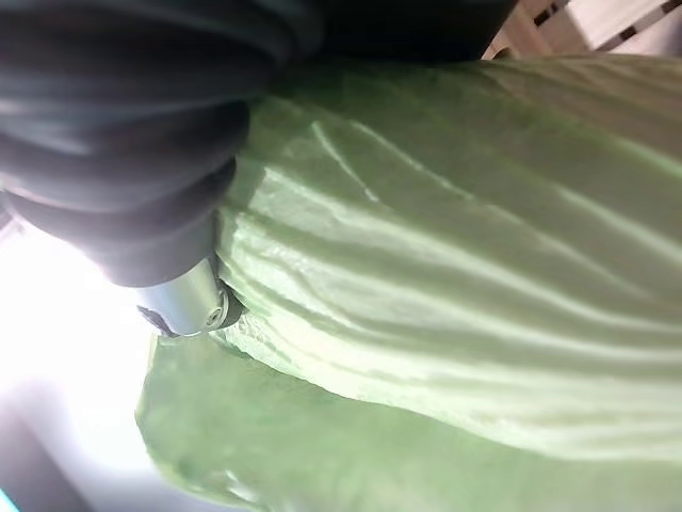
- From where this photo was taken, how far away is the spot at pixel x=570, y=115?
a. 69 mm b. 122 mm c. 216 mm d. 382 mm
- a
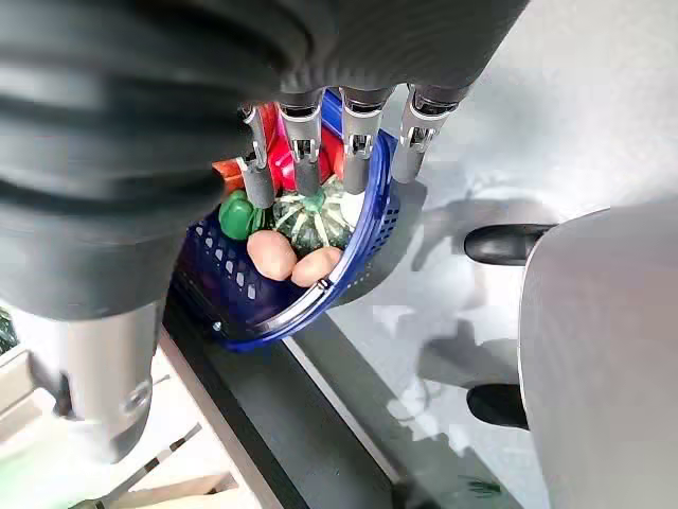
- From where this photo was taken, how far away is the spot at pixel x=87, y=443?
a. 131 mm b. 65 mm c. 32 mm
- b
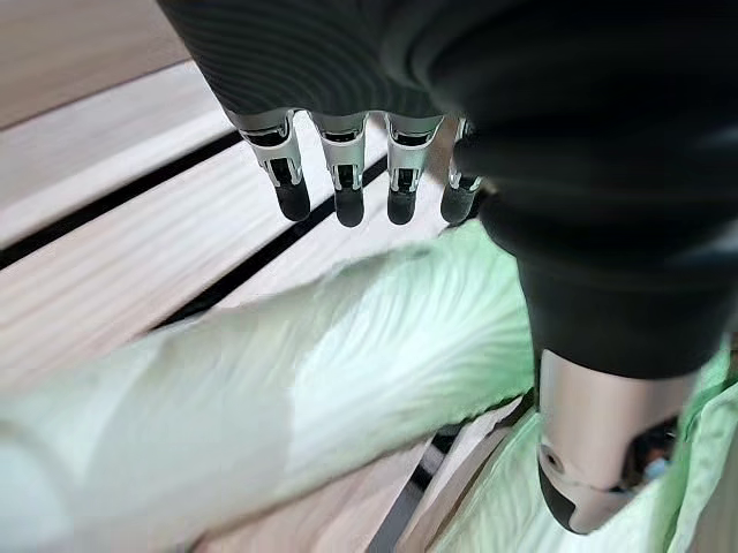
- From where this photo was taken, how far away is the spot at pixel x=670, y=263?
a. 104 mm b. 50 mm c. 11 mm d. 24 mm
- b
